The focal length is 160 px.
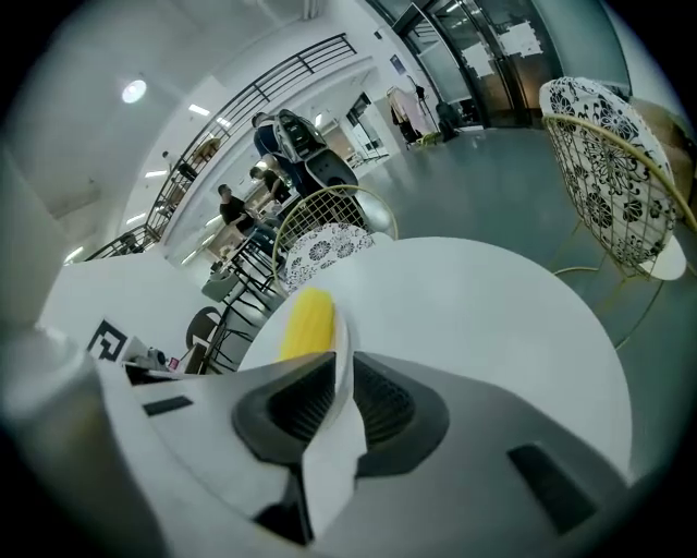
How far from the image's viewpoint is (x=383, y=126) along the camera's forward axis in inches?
136.11

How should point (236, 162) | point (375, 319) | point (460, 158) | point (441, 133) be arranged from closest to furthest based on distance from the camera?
point (375, 319) → point (460, 158) → point (441, 133) → point (236, 162)

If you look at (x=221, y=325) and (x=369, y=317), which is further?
(x=221, y=325)

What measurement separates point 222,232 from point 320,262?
16.905 feet

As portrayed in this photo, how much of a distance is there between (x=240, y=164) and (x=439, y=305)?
5198 mm

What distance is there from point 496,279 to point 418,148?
4.41 m

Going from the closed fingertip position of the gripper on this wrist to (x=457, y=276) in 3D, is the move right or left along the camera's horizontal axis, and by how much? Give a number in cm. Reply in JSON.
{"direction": "right", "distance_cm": 12.3}

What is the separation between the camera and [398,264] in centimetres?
22.0

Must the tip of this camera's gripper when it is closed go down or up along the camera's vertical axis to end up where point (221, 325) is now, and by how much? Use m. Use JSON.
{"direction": "down", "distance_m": 0.493}

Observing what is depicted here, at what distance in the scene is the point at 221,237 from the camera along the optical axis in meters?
4.21

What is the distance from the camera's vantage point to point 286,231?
2.500 feet

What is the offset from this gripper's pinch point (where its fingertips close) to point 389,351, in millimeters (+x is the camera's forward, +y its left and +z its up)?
(49, -49, -23)

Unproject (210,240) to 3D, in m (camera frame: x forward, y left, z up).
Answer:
(4.119, 4.166, 1.092)

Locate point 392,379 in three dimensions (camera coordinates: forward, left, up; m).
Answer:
(0.067, -0.021, -0.048)

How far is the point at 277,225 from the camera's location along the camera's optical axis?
6.128ft

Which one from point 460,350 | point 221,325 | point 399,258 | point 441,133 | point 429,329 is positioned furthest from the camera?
point 441,133

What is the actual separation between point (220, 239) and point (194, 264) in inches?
43.16

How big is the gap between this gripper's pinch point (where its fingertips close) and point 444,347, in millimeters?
94

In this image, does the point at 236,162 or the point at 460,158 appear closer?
the point at 460,158

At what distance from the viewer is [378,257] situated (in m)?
0.25

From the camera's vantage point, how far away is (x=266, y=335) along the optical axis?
0.30m

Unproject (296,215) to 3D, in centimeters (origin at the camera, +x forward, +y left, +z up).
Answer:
(74.4, 24.3, 29.1)

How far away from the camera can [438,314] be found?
0.15 m

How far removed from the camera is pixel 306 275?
684mm

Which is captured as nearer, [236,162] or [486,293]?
[486,293]

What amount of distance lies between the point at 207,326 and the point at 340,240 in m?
1.90

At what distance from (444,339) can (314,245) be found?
669mm
